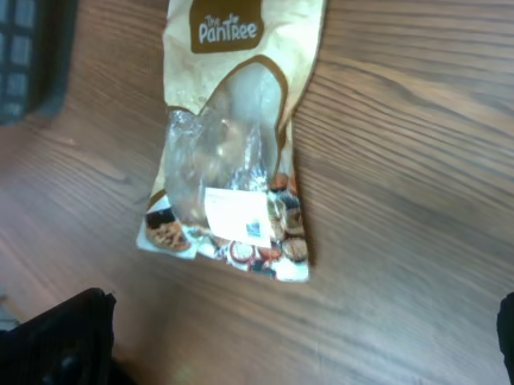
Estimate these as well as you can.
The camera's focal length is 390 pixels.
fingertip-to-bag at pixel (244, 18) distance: 9.3 inches
